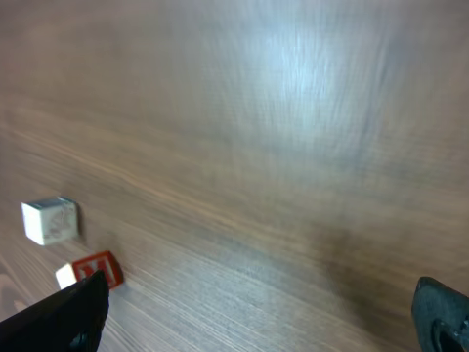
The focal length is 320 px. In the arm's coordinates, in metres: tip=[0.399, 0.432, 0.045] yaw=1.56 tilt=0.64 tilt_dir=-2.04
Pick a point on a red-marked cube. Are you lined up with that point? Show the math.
Red-marked cube: pixel (80, 269)
Spot straight below the gripper: (329, 239)
Offset right in the image ≈ -0.177 m
Offset up in the image ≈ -0.054 m
Image right, in the arm's axes = (cos(yaw), sin(yaw)) = (cos(1.56), sin(1.56)) = (0.011, 1.000)
Image up, in the arm's axes = (-sin(yaw), cos(yaw)) = (-1.000, 0.011)
Move = offset right * image right + offset up * image up = -0.177 * (0.011, 1.000) + (-0.054) * (-1.000, 0.011) = (0.052, -0.178) m
Target = tip + move = (0.399, 0.432) + (0.052, -0.178) = (0.451, 0.254) m
Distance to move = sqrt(0.052^2 + (-0.178)^2) = 0.185 m
Lined up (within 0.02 m)? 0.185 >= 0.02, so no
